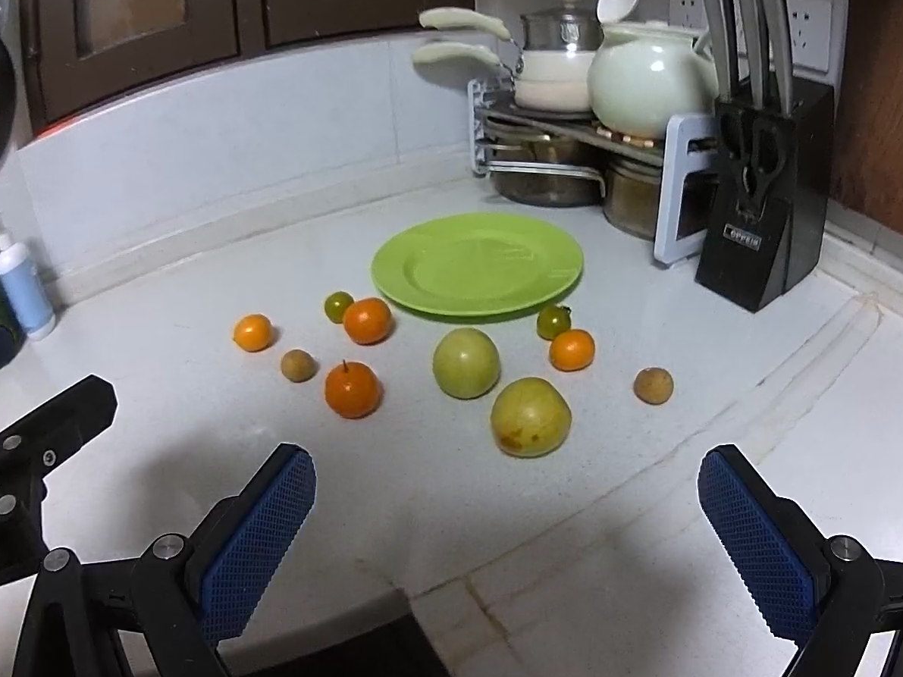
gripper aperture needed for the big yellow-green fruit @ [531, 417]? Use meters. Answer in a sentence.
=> I'd say 0.05 meters.
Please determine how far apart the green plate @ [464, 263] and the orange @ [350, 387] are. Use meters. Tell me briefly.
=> approx 0.23 meters
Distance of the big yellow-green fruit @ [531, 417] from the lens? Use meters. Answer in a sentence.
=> That's 0.27 meters.
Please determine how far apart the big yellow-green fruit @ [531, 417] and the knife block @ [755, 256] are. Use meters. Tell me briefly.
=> Just about 0.28 meters.
